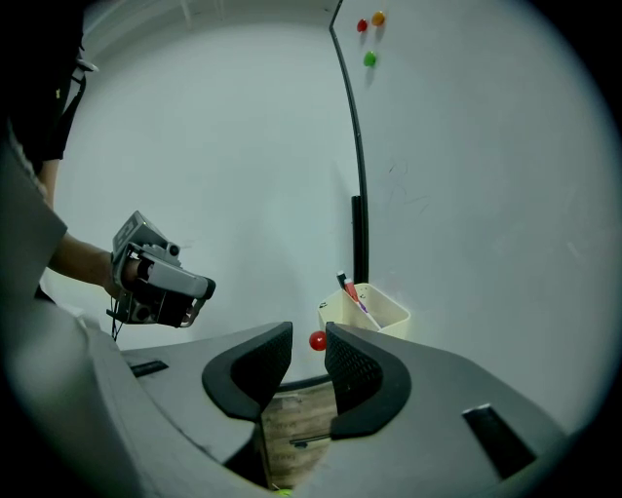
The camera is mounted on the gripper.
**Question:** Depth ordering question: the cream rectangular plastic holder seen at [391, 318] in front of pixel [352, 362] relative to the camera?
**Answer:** No.

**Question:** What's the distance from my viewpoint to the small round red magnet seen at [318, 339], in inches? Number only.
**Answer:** 7.6

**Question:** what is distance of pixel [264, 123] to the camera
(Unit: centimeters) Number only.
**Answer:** 56.5

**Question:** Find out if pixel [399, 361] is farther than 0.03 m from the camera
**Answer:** Yes.

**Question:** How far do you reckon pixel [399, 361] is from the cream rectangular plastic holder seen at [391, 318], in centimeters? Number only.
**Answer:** 17.2

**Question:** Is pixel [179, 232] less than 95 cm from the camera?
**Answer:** Yes.

